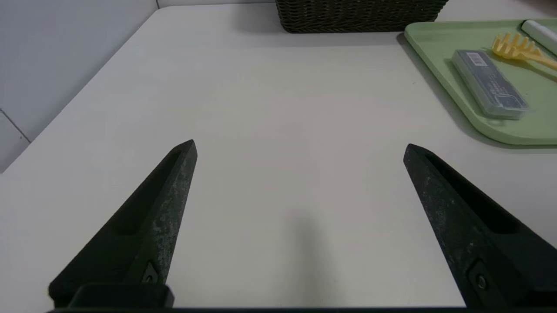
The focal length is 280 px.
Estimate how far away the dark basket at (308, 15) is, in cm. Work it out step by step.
True span: about 23.7 cm
Opposite edges: (279, 16), (436, 16)
Span in pixels = 436 - 279 = 157 px
Distance = focal length * true span / span in pixels = 280 * 23.7 / 157 = 42.3 cm
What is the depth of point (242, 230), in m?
0.20
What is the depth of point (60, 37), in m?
0.33
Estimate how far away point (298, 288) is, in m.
0.17
